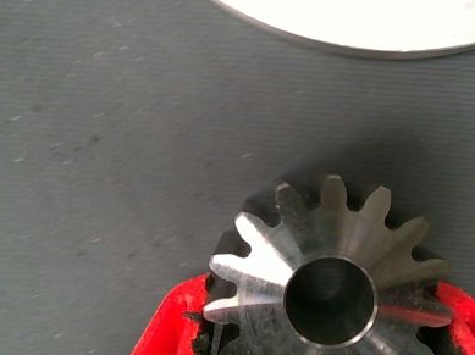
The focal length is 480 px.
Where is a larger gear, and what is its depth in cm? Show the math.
Location: (330, 305)
Opposite edges: (240, 354), (414, 247)
Apparent size = √((414 − 240)² + (354 − 247)²) = 204 px
Physical size ≈ 3.6 cm
Distance = focal length × physical size / apparent size = 480 × 3.6 / 204 = 8.5 cm
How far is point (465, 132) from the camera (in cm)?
10.7
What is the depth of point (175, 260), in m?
0.106
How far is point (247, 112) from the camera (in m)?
0.105
